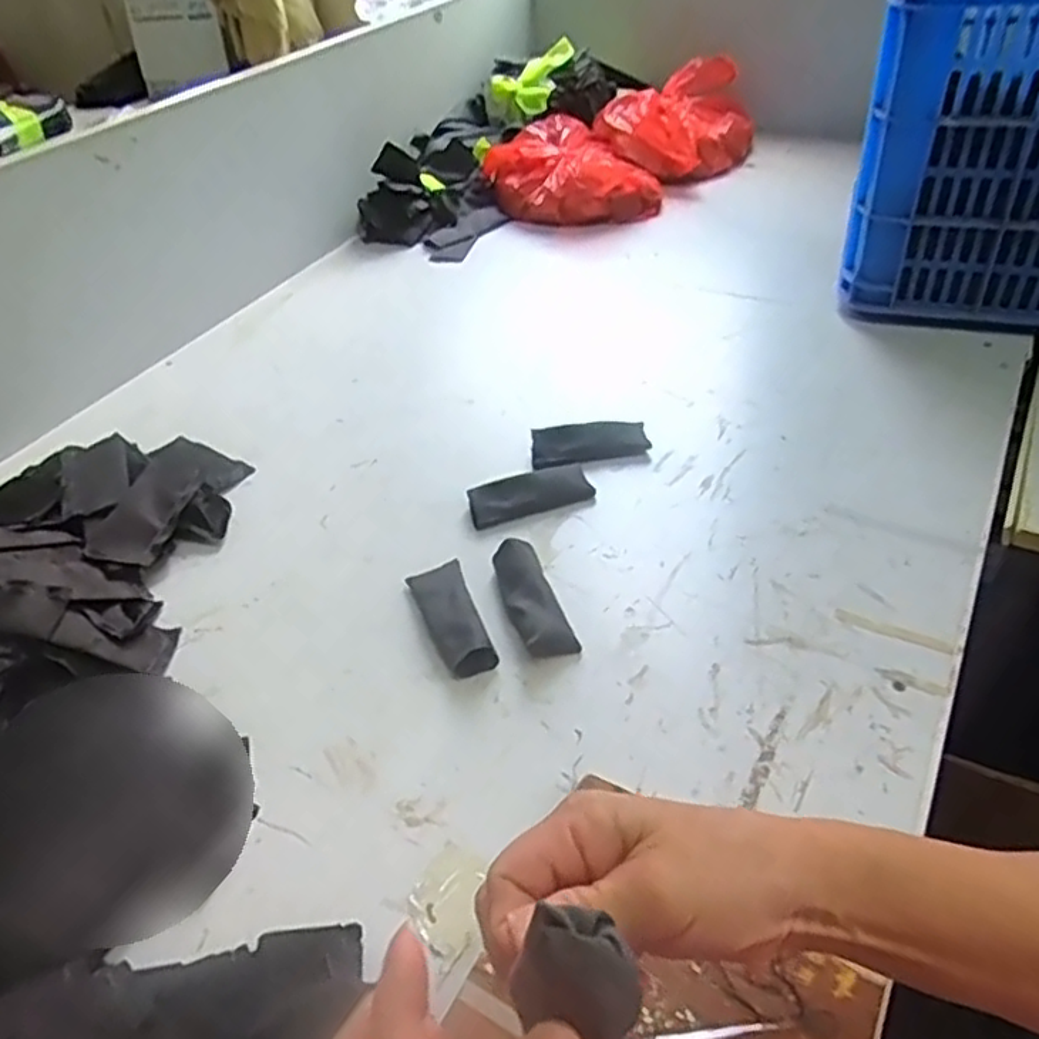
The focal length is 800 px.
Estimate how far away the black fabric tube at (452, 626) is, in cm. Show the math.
Opposite edges: (430, 569), (475, 675)
Actual size ≈ 8.4 cm
Size in the image = √((475 - 430)² + (675 - 569)²) = 115 px
Distance = focal length × actual size / size in the image = 800 × 8.4 / 115 = 58.4 cm
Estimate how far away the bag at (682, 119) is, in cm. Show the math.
Opposite edges: (596, 134), (736, 67)
Actual size ≈ 23.1 cm
Size in the image = √((736 - 596)² + (134 - 67)²) = 155 px
Distance = focal length × actual size / size in the image = 800 × 23.1 / 155 = 119.2 cm
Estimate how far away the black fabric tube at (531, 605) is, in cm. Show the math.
Opposite edges: (502, 542), (558, 657)
Actual size ≈ 9.3 cm
Size in the image = √((558 - 502)² + (657 - 542)²) = 128 px
Distance = focal length × actual size / size in the image = 800 × 9.3 / 128 = 58.1 cm
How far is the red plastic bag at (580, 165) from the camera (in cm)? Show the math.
Opposite edges: (484, 178), (657, 179)
Actual size ≈ 24.9 cm
Size in the image = √((657 - 484)² + (179 - 178)²) = 173 px
Distance = focal length × actual size / size in the image = 800 × 24.9 / 173 = 115.1 cm
